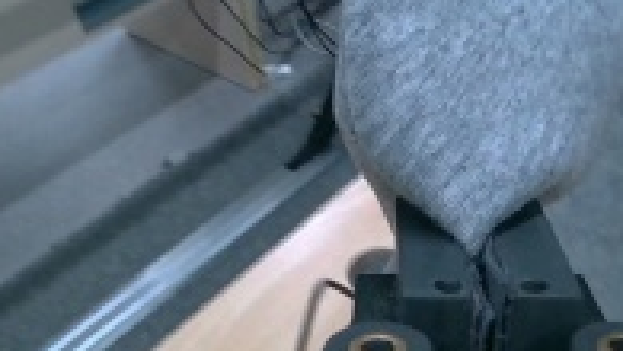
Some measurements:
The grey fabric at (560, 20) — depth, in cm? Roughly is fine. 10 centimeters
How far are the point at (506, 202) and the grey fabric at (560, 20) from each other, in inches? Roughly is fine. 1 inch
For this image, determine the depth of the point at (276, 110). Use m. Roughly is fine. 1.73 meters
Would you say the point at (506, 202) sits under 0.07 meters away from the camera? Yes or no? no
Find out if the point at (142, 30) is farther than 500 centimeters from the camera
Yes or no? no
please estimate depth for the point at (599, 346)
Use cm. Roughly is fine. 7 centimeters
